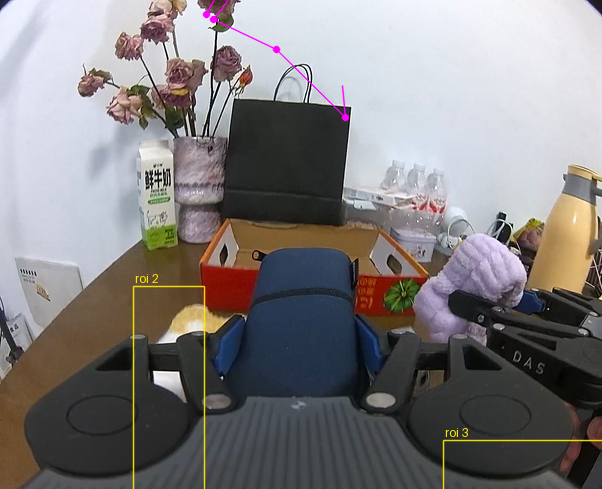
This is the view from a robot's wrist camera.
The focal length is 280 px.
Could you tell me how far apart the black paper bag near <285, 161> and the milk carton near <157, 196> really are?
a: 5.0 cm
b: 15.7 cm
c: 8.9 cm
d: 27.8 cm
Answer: d
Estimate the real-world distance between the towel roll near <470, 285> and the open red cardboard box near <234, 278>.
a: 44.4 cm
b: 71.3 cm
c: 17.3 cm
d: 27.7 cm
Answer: d
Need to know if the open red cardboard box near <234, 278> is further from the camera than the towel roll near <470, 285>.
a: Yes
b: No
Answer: a
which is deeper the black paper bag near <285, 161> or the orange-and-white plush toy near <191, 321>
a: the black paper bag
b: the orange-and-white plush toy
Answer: a
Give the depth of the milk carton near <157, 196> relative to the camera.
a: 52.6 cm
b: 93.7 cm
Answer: a
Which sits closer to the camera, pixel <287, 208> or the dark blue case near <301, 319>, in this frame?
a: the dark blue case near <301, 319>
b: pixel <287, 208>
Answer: a
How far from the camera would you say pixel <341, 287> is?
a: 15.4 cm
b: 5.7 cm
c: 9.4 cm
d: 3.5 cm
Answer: a
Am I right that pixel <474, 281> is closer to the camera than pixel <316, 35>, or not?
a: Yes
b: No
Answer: a
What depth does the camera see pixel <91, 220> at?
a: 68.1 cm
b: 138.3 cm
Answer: a
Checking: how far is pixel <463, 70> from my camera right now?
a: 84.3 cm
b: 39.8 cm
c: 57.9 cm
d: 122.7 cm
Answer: c
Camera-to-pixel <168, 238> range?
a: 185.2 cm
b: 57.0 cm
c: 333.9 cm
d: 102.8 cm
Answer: b
